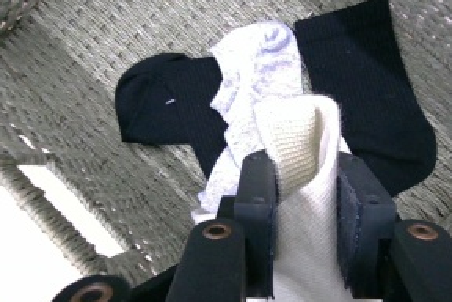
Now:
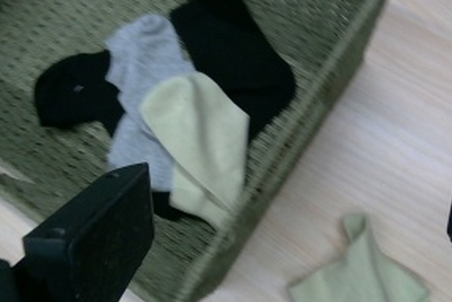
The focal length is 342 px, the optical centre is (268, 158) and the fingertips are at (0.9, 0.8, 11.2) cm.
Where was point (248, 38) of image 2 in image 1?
[392, 83]
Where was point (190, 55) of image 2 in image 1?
[312, 87]
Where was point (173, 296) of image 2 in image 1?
out of view
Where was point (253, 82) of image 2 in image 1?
[386, 145]
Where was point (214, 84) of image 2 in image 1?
[338, 128]
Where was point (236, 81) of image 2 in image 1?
[365, 137]
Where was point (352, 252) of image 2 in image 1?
out of view
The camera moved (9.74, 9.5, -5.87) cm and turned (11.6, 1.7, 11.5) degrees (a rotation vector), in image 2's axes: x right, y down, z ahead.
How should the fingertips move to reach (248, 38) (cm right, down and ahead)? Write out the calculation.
Same point in image 1: (392, 83)
Lens distortion: small
Without the rotation = (392, 83) rotated by (-11.6, -1.7, -11.5) degrees = (367, 132)
Disparity in x = 367 - 248 = 119 px
Pixels from centre = 367 - 268 = 99 px
Depth = (focal length * move right - pixels from centre * move ahead) / disparity = (342 * 9.74 - 99 * (-5.87)) / 119 = (3331.08 - (-581.13)) / 119 = 3912.21 / 119 = 32.9 cm
Right of the camera = (x - centre x) * depth / focal length = (248 - 268) * 32.9 / 342 = -1.9 cm
Down from the camera = (y - centre y) * depth / focal length = (38 - 158) * 32.9 / 342 = -11.5 cm
From the fingertips = (right, down, depth) - fingertips = (-1.9, -11.5, 32.9) - (0.9, 0.8, 11.2) = (-2.8, -12.3, 21.7) cm
Between the fingers? no
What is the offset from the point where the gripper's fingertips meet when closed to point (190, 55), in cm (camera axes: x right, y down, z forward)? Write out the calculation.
Same point in image 1: (312, 87)
Lens distortion: small
Without the rotation = (312, 87) rotated by (-11.6, -1.7, -11.5) degrees = (293, 151)
Disparity in x = 293 - 190 = 103 px
Pixels from centre = 293 - 268 = 25 px
Depth = (focal length * move right - pixels from centre * move ahead) / disparity = (342 * 9.74 - 25 * (-5.87)) / 103 = (3331.08 - (-146.75)) / 103 = 3477.83 / 103 = 33.8 cm
Right of the camera = (x - centre x) * depth / focal length = (190 - 268) * 33.8 / 342 = -7.7 cm
Down from the camera = (y - centre y) * depth / focal length = (55 - 158) * 33.8 / 342 = -10.2 cm
From the fingertips = (right, down, depth) - fingertips = (-7.7, -10.2, 33.8) - (0.9, 0.8, 11.2) = (-8.6, -11.0, 22.6) cm
Between the fingers? no
